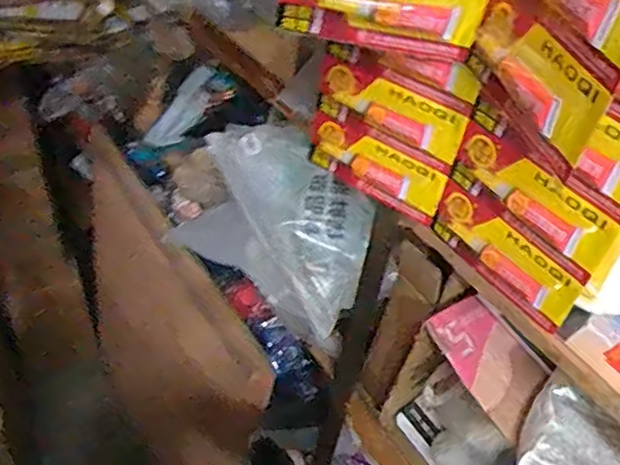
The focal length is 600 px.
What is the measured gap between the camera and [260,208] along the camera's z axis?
72.7 centimetres

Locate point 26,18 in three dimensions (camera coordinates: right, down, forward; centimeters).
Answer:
(-46.3, -35.0, 96.3)

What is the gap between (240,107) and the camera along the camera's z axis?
1.014 m

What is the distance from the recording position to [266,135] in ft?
2.337

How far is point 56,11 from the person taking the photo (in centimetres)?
98.5

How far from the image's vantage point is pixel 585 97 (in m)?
0.281

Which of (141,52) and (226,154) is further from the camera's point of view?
(141,52)

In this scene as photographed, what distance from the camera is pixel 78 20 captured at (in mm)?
1019

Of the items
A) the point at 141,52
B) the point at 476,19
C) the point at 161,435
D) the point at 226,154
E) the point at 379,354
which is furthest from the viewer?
the point at 161,435

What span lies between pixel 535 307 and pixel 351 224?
0.308m

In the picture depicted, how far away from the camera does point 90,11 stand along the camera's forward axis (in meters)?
1.000

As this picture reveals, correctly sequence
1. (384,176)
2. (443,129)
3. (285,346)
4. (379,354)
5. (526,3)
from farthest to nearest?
(285,346)
(379,354)
(384,176)
(443,129)
(526,3)

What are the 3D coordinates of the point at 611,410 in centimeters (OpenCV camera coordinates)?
(18.7, 11.1, 38.6)

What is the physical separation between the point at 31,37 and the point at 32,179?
0.394 metres

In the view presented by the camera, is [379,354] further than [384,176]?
Yes

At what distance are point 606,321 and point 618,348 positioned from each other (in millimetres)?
21

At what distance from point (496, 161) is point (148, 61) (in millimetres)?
924

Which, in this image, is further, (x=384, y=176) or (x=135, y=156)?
(x=135, y=156)

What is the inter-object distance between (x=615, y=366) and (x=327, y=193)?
1.174ft

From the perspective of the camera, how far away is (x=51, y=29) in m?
1.013

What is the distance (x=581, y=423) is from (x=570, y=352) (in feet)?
0.244

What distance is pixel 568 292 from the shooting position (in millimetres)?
383

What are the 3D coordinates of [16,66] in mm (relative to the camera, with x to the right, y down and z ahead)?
(-525, -296, 1054)
